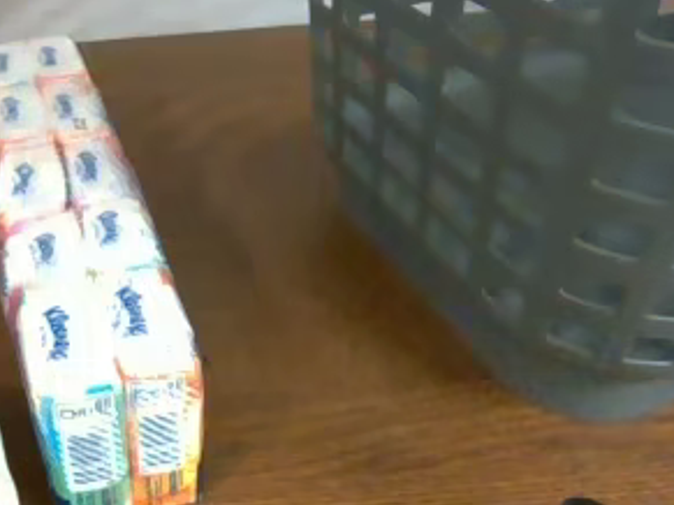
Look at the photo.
Nearer to camera: the point at (151, 86), or the point at (3, 130)?
=> point at (3, 130)
Nearer to camera: the point at (392, 158), or the point at (105, 52)?
=> point at (392, 158)
How far does the camera sit from the point at (47, 330) (cm)?
=> 22.8
Give the 3D distance separating the point at (140, 394) and the point at (105, 52). In cm, please.
=> 41.7
So how far away from us is the point at (638, 200) in this picture (cm)?
=> 23.2
